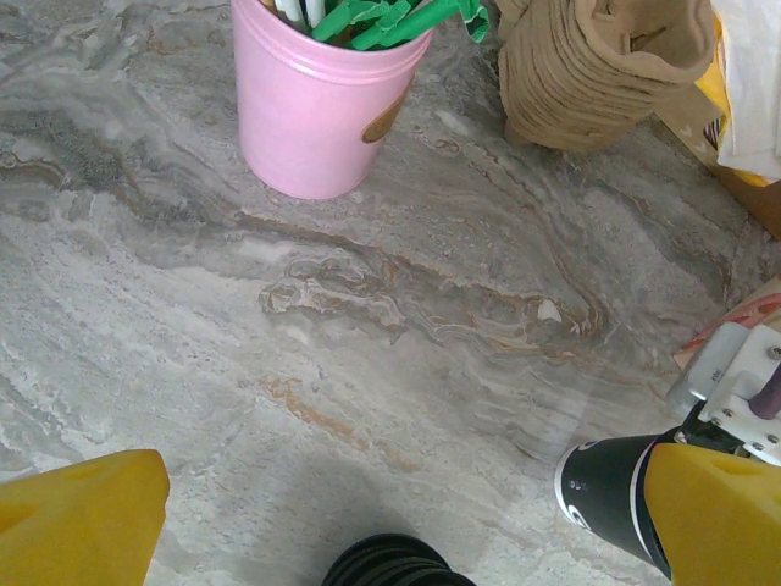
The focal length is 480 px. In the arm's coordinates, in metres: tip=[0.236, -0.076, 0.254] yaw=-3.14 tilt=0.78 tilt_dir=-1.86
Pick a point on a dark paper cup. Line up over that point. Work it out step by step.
Dark paper cup: pixel (601, 475)
Spot straight below the gripper: (302, 449)
Error right in the picture ≈ 0.181 m
Error up in the picture ≈ -0.015 m
Picture right, in the arm's axes = (cos(yaw), sin(yaw)) = (cos(-3.14), sin(-3.14)) = (-1.000, -0.002)
Picture up, in the arm's axes = (-sin(yaw), cos(yaw)) = (0.002, -1.000)
Move = error right * picture right + error up * picture up = 0.181 * (-1.000, -0.002) + (-0.015) * (0.002, -1.000) = (-0.181, 0.015) m
Goal = tip + move = (0.236, -0.076) + (-0.181, 0.015) = (0.055, -0.061) m
Distance to move = sqrt((-0.181)^2 + 0.015^2) = 0.182 m
Lined up to begin with (within 0.02 m)? 0.182 >= 0.02, so no
